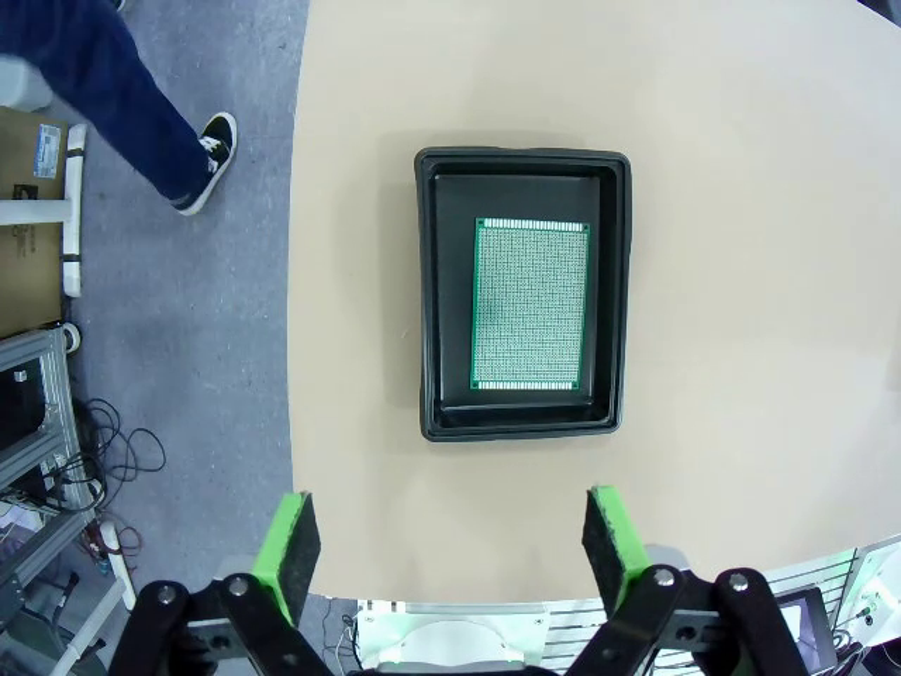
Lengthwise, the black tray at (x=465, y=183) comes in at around 19 cm.
